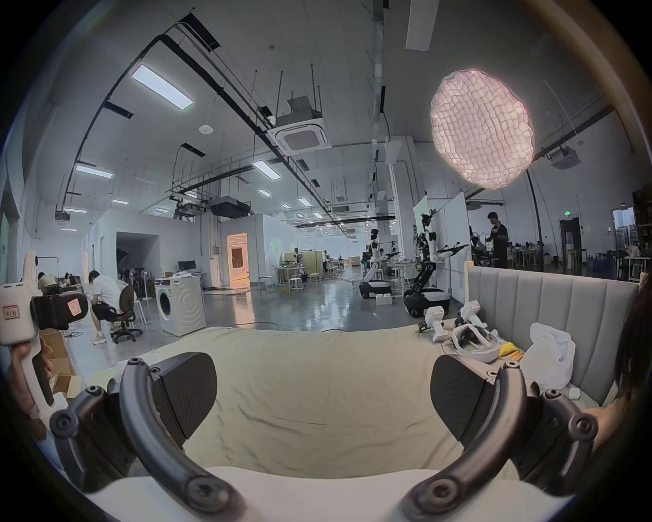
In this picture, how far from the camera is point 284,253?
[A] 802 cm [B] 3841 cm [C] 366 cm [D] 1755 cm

A

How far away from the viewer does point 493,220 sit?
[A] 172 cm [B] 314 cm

B

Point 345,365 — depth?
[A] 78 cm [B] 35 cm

A

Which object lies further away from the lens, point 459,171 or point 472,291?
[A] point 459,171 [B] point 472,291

A

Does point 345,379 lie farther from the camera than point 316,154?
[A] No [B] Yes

A

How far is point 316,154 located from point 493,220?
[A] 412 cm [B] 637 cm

B

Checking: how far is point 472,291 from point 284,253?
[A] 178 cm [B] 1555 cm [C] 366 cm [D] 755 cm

D

